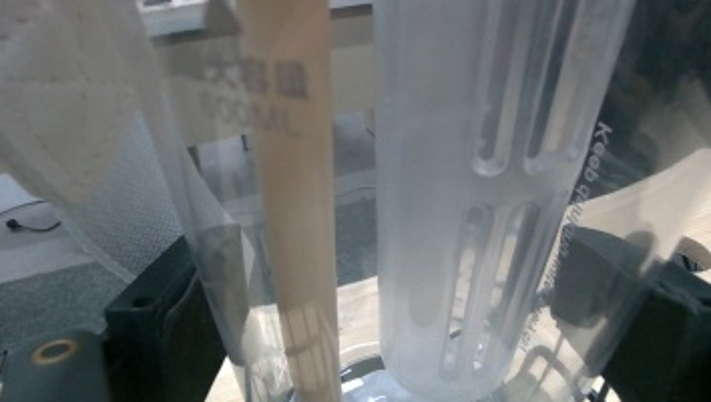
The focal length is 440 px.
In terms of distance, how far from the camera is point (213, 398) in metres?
0.271

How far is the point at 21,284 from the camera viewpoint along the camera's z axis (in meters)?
1.337

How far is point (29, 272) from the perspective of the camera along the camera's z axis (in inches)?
54.51

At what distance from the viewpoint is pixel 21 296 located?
1.290 metres

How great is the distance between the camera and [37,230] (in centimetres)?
157.8

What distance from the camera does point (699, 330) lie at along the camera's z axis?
0.191 feet

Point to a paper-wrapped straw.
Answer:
(290, 222)

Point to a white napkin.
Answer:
(37, 93)

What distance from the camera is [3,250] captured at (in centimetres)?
148.8

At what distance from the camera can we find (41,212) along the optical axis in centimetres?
168.2
